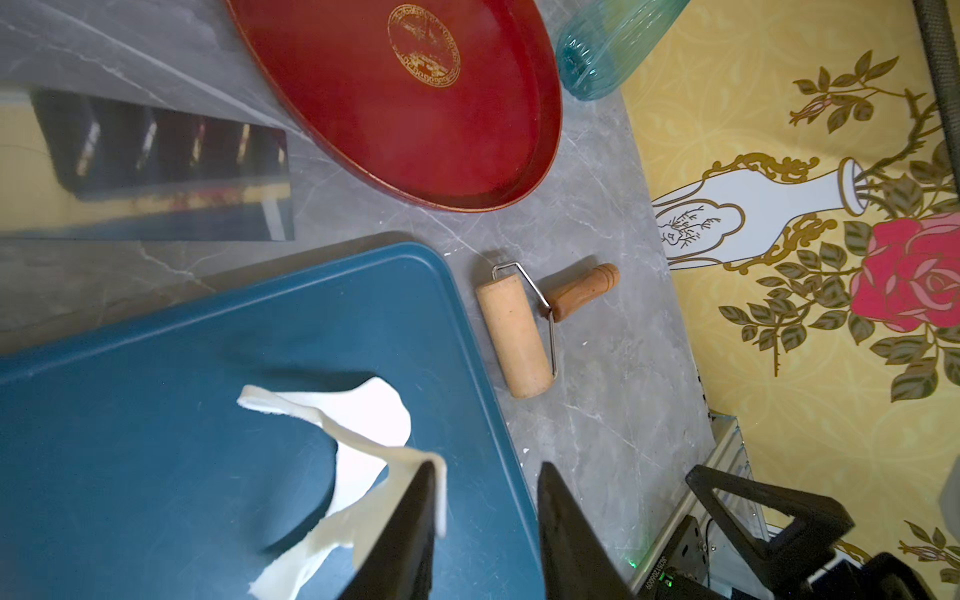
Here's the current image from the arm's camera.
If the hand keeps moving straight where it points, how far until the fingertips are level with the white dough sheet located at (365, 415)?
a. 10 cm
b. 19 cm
a
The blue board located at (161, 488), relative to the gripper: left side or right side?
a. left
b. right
a
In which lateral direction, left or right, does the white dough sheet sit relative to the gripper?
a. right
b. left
b
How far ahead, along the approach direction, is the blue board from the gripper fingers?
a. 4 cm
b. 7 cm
a
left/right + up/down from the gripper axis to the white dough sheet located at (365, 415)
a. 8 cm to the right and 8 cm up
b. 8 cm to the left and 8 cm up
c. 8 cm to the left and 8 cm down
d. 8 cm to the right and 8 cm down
c
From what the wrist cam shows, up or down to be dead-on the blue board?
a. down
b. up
a
